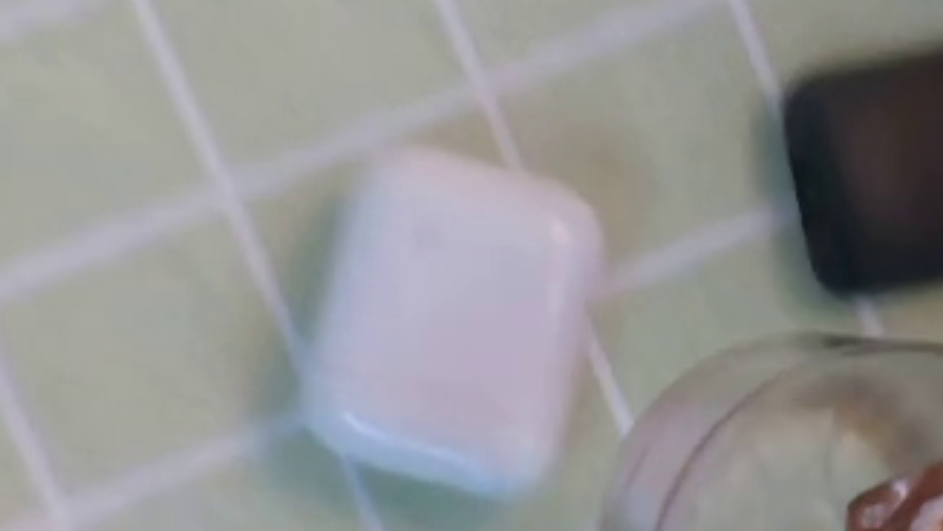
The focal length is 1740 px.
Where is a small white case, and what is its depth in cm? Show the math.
Pixel: (468, 261)
Edge pixels: (418, 476), (490, 167)
Apparent size = sqrt((490 - 418)^2 + (476 - 167)^2) = 317 px
Physical size: about 5.3 cm
Depth = focal length * physical size / apparent size = 1740 * 5.3 / 317 = 29.1 cm
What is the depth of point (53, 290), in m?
0.299
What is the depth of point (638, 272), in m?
0.307
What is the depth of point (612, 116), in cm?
30.7
